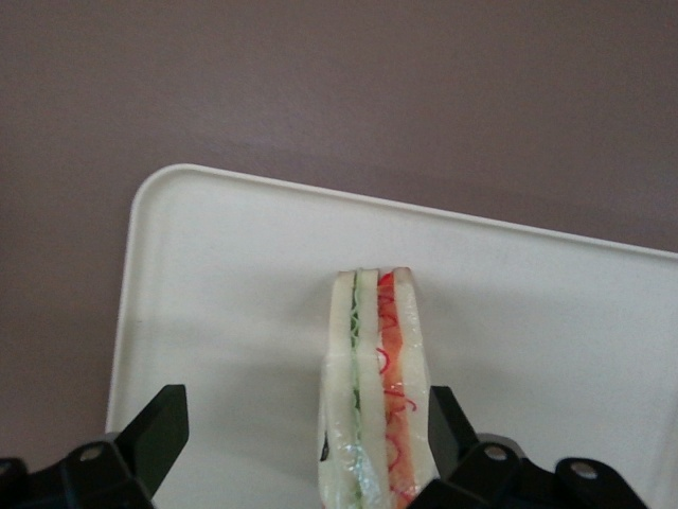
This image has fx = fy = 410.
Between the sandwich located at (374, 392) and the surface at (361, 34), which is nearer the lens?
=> sandwich located at (374, 392)
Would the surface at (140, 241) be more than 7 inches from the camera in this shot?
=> Yes
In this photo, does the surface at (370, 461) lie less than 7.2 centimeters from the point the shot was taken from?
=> No
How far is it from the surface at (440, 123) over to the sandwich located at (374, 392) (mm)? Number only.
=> 163
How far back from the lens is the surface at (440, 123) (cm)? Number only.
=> 25.1
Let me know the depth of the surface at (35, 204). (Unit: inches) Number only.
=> 10.2
